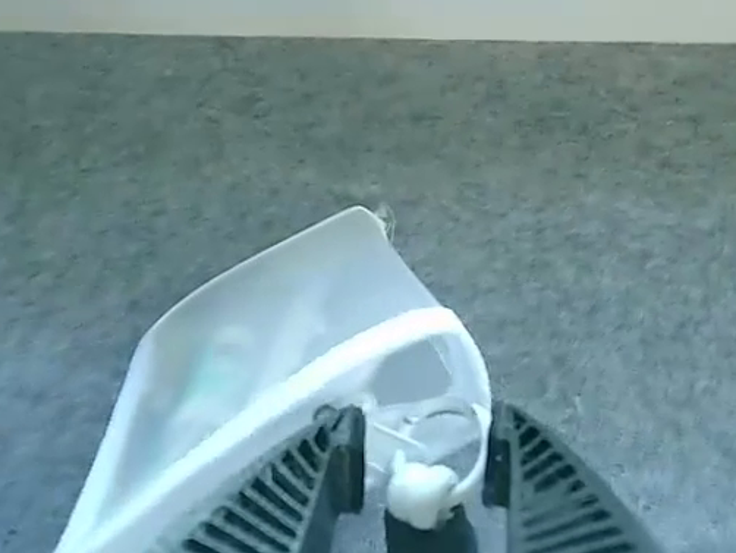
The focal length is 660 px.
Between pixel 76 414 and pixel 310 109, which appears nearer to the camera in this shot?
pixel 76 414

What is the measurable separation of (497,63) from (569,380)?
20.9 cm

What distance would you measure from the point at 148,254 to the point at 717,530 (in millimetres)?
297

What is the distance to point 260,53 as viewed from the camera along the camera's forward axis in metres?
0.44

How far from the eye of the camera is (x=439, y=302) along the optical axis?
1.026 feet

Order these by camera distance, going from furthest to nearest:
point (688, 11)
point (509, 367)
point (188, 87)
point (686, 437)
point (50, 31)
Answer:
1. point (50, 31)
2. point (188, 87)
3. point (688, 11)
4. point (509, 367)
5. point (686, 437)

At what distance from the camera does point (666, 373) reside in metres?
0.27

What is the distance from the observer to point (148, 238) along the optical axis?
0.37 meters

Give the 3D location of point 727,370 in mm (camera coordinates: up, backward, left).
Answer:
(-39, -268, -151)

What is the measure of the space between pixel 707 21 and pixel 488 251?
0.626 ft

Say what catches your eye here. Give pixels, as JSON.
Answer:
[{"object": "pouch", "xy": [266, 341]}]

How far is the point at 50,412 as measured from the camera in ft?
1.05

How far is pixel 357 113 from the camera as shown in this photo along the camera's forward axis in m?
0.39

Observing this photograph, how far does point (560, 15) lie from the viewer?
1.272 feet

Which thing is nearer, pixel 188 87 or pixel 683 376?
pixel 683 376

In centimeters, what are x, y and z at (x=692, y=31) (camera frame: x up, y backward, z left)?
(14.1, -37.4, -18.6)

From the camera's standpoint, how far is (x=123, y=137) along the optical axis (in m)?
0.42

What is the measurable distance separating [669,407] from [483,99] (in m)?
0.20
